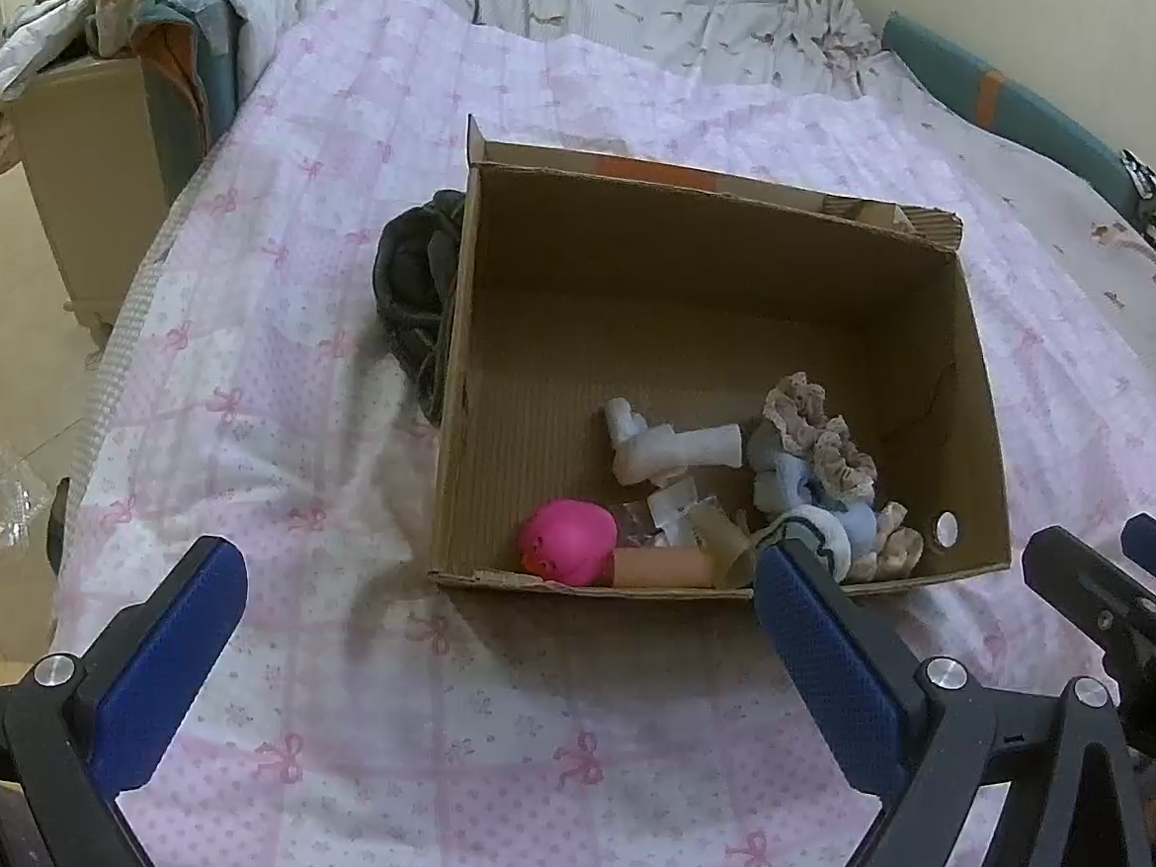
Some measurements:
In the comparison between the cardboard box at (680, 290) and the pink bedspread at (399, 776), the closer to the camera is the pink bedspread.
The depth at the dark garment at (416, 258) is 376 millimetres.
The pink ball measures 45 millimetres across.
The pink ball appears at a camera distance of 263 millimetres.
